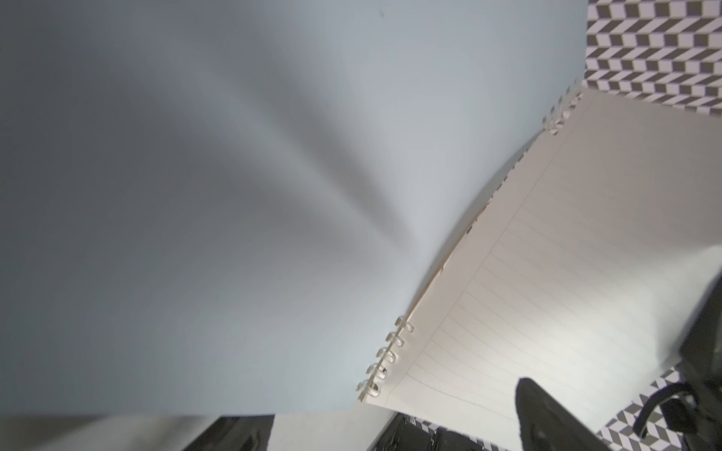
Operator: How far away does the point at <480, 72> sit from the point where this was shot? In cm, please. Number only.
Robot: 10.1
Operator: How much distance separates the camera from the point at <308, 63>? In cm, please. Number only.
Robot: 5.8
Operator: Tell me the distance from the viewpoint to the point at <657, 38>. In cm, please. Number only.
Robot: 41.4
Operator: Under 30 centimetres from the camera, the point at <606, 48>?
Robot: no
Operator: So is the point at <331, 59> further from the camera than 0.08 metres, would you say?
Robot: no
